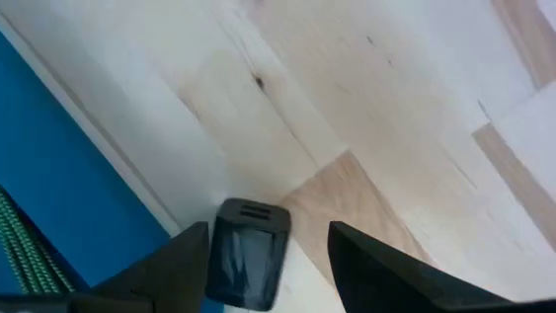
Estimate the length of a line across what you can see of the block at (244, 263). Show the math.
Actual span ≈ 4.5 cm
Edges: (236, 306), (257, 202)
Apparent span = sqrt((257 - 236)^2 + (306 - 202)^2) = 106 px
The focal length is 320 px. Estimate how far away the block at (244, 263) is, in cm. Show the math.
Distance from the camera = focal length * actual span / apparent span = 320 * 4.5 / 106 = 13.6 cm
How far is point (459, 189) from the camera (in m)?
0.140
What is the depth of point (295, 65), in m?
0.140
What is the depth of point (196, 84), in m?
0.149
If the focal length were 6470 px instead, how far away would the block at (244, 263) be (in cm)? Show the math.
Distance from the camera = focal length * actual span / apparent span = 6470 * 4.5 / 106 = 274.7 cm
